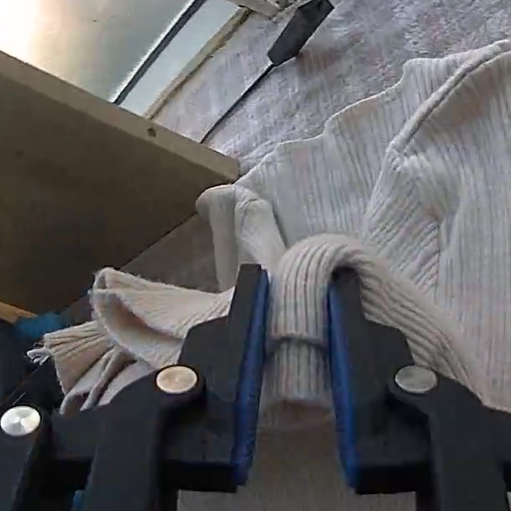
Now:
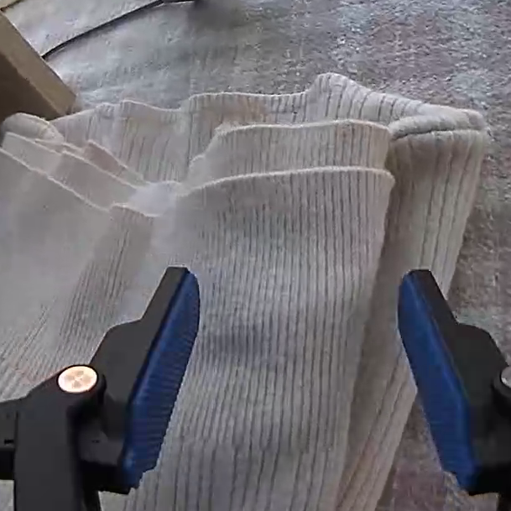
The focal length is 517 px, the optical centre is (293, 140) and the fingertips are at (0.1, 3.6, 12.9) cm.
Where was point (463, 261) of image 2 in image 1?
out of view
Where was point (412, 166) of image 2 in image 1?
[478, 92]
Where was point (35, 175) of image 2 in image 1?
[242, 220]
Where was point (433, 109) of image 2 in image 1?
[478, 51]
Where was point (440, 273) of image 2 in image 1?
out of view
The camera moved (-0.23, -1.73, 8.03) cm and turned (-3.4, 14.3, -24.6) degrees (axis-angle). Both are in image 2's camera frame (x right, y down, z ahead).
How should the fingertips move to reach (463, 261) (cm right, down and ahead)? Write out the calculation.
Match in image 1: out of view, so can't triangulate
Depth ≈ 14.2 cm
Right of the camera ≈ 5.0 cm
Down from the camera ≈ 3.5 cm
From the fingertips = (right, down, depth) − fingertips = (5.0, 3.5, 14.2) − (0.1, 3.6, 12.9) = (4.9, -0.1, 1.3) cm
Between the fingers? maybe
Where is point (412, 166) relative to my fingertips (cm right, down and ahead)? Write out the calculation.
Match in image 1: (478, 92)
Lens distortion: too large to triangulate
Depth ≈ 14.8 cm
Right of the camera = (x − centre x) × depth / focal length = (412 − 293) × 14.8 / 517 = 3.4 cm
Down from the camera = (y − centre y) × depth / focal length = (166 − 140) × 14.8 / 517 = 0.7 cm
From the fingertips = (right, down, depth) − fingertips = (3.4, 0.7, 14.8) − (0.1, 3.6, 12.9) = (3.3, -2.9, 1.9) cm
Between the fingers? no
